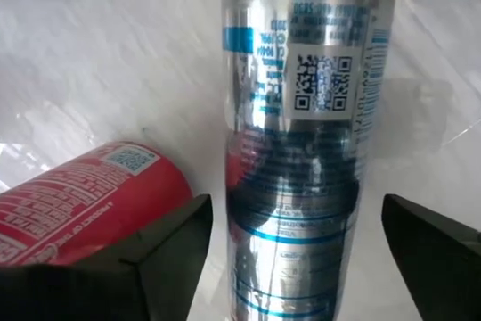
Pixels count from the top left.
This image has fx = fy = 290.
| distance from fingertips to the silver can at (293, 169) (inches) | 1.1 |
